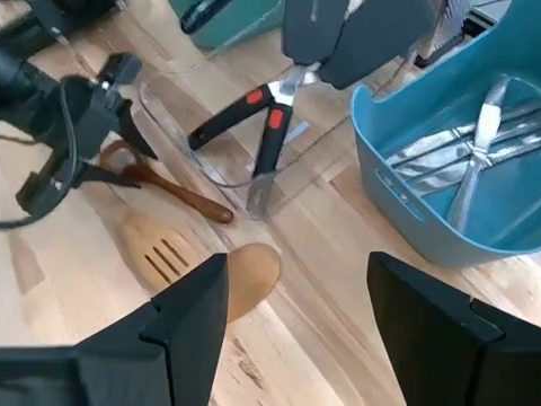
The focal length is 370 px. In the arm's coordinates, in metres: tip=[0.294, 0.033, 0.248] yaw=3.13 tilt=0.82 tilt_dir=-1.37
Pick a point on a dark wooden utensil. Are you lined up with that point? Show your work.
Dark wooden utensil: at (139, 170)
Going straight down, the gripper lands at: (340, 338)
Offset right in the picture ≈ -0.225 m
Offset up in the picture ≈ 0.191 m
Picture right, in the arm's axes = (cos(yaw), sin(yaw)) = (cos(3.13), sin(3.13)) = (-1.000, 0.012)
Picture up, in the arm's axes = (-sin(yaw), cos(yaw)) = (-0.012, -1.000)
Move = offset right × picture right + offset up × picture up = -0.225 × (-1.000, 0.012) + 0.191 × (-0.012, -1.000) = (0.223, -0.194) m
Target = tip + move = (0.294, 0.033) + (0.223, -0.194) = (0.517, -0.161) m
Distance to move = √(0.223² + (-0.194)²) = 0.296 m
Lined up (within 0.02 m)? 0.296 ≥ 0.02, so no
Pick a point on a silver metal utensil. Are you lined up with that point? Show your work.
Silver metal utensil: at (489, 118)
Going straight down, the gripper lands at: (340, 338)
Offset right in the picture ≈ 0.178 m
Offset up in the picture ≈ 0.223 m
Picture right, in the arm's axes = (cos(yaw), sin(yaw)) = (cos(3.13), sin(3.13)) = (-1.000, 0.012)
Picture up, in the arm's axes = (-sin(yaw), cos(yaw)) = (-0.012, -1.000)
Move = offset right × picture right + offset up × picture up = 0.178 × (-1.000, 0.012) + 0.223 × (-0.012, -1.000) = (-0.181, -0.221) m
Target = tip + move = (0.294, 0.033) + (-0.181, -0.221) = (0.113, -0.188) m
Distance to move = √((-0.181)² + (-0.221)²) = 0.286 m
Lined up (within 0.02 m)? 0.286 ≥ 0.02, so no
